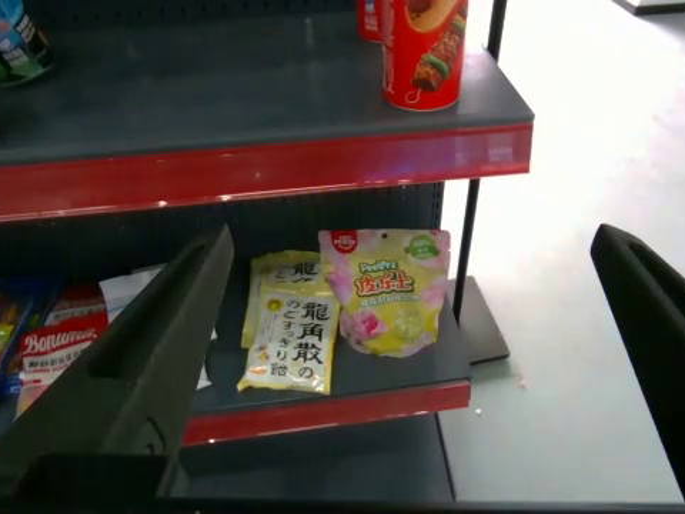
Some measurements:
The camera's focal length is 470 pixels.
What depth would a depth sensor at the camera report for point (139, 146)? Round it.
Approximately 36 centimetres.
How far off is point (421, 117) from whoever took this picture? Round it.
Approximately 37 centimetres.
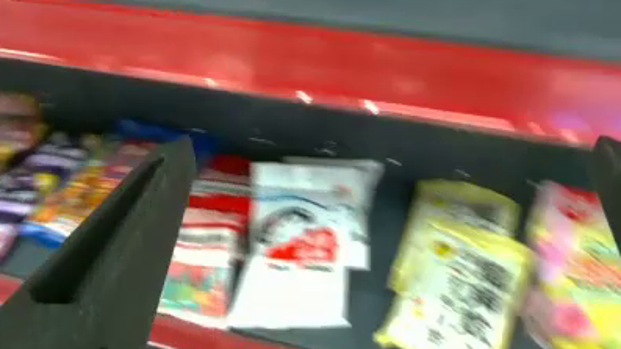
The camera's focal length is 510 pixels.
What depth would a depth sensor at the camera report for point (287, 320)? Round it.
Approximately 61 centimetres.
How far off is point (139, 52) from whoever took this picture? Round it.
Approximately 31 centimetres.
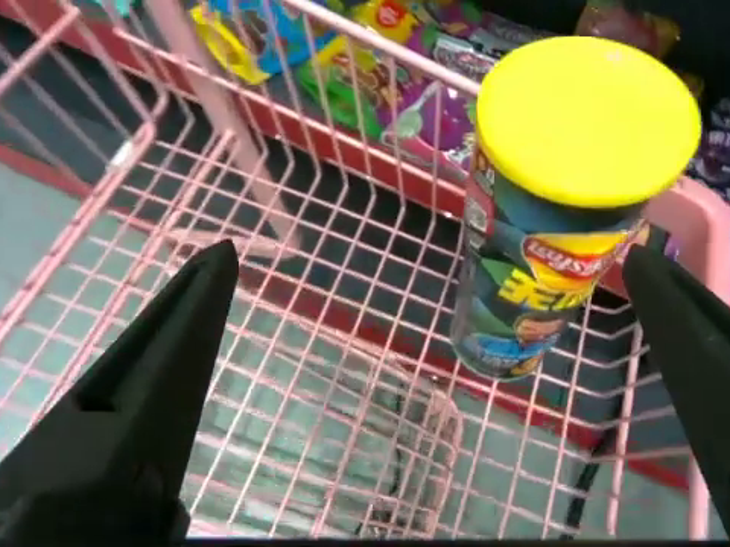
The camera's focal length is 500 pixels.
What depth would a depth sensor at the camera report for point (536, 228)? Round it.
Approximately 17 centimetres.
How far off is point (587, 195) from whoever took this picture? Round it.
Approximately 15 centimetres.
